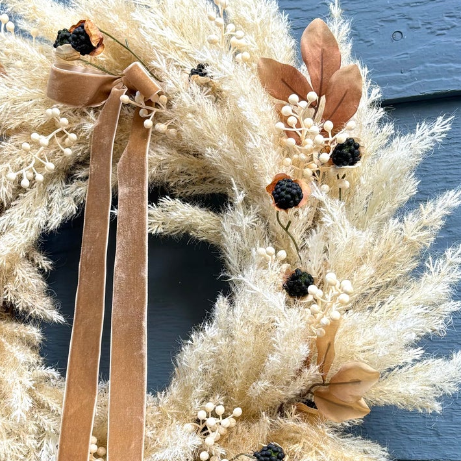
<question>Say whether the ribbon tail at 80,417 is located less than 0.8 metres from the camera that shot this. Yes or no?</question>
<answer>Yes.</answer>
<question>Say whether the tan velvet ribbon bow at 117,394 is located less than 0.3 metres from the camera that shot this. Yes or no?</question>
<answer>No.</answer>
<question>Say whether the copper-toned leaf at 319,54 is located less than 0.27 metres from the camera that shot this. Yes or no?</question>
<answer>No.</answer>
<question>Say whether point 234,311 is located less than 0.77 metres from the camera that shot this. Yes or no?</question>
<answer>Yes.</answer>
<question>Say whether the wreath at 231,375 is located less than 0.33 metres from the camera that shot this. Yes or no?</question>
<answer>No.</answer>
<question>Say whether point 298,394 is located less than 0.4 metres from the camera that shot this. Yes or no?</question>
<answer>No.</answer>
